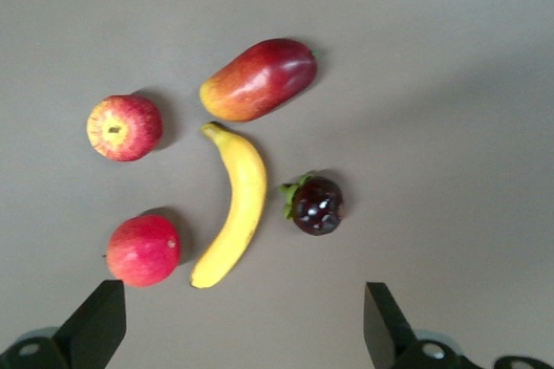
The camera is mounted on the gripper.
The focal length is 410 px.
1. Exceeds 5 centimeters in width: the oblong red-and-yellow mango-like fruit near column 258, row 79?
Yes
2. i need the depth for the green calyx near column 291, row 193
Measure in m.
0.432 meters
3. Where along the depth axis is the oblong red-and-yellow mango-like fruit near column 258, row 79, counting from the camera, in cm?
38.8 centimeters
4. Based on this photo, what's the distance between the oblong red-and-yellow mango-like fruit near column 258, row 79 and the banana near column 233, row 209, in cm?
14.4 centimeters
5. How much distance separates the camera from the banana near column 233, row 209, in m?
0.440 meters
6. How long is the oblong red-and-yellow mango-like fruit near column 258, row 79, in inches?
4.6 inches
